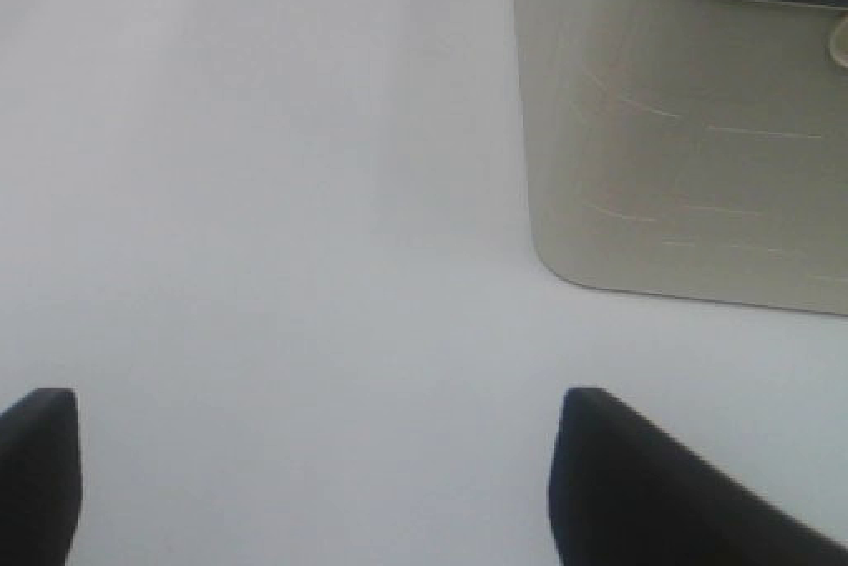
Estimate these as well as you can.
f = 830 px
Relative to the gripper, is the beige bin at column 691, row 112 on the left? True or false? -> False
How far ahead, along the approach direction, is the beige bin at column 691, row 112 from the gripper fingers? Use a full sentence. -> Along the gripper's pointing direction, the beige bin at column 691, row 112 lies ahead of the fingertips by 20.4 centimetres.
